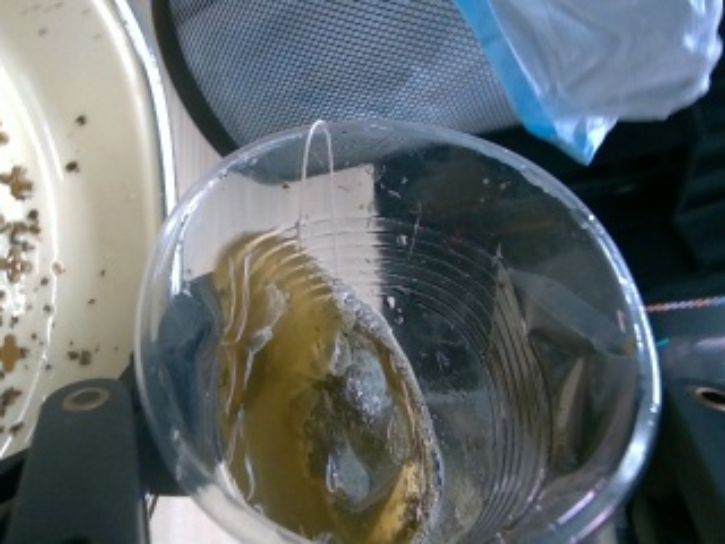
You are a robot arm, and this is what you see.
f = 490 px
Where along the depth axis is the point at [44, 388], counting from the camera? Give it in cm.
It's roughly 9.9 centimeters from the lens.
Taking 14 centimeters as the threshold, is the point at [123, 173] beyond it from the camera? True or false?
false
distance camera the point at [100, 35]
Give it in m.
Close to 0.104 meters.
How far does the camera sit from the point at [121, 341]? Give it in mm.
I'd say 92 millimeters.
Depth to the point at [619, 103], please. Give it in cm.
It's roughly 25.9 centimeters from the lens.
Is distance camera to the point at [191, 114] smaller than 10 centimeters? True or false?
false
